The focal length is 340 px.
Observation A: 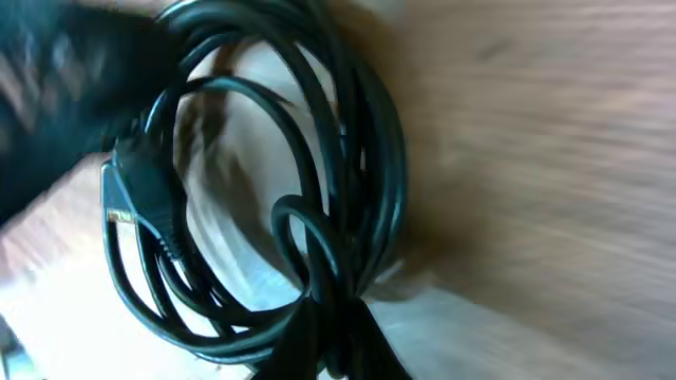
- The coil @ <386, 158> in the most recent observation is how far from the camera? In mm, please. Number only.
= 91
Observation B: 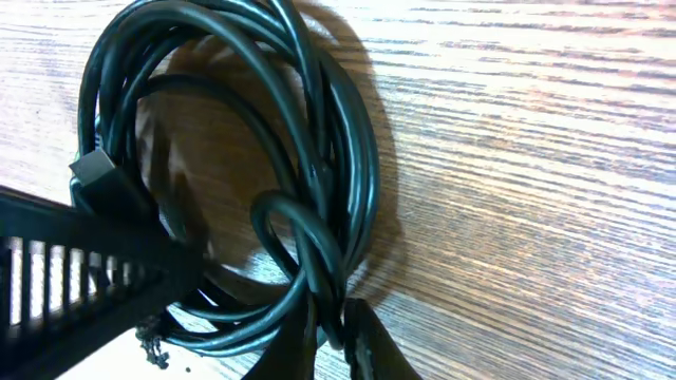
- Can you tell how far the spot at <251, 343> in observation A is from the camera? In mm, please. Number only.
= 114
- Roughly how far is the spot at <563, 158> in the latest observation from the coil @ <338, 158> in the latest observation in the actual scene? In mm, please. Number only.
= 57
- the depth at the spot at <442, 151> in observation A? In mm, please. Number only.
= 94
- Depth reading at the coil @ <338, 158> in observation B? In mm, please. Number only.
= 99
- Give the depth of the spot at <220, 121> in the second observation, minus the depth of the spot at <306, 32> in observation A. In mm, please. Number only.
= 31
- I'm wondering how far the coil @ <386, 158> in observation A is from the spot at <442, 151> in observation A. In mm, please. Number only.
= 16
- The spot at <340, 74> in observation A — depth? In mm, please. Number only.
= 92
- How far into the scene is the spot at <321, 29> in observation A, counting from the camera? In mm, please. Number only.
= 95
